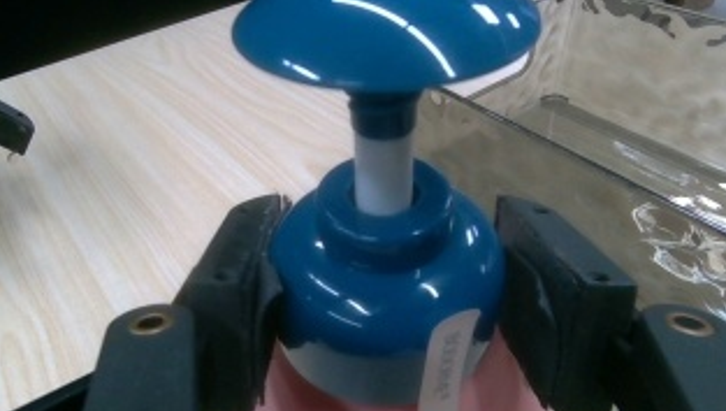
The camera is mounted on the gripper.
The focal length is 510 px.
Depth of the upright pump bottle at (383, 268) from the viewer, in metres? 0.068 metres
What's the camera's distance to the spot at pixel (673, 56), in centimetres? 28.5 centimetres
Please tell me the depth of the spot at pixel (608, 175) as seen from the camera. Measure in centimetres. 17.0 centimetres
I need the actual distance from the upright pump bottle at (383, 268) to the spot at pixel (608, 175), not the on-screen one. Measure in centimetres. 13.0 centimetres
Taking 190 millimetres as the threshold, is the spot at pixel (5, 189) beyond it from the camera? yep
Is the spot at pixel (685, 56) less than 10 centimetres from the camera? nope
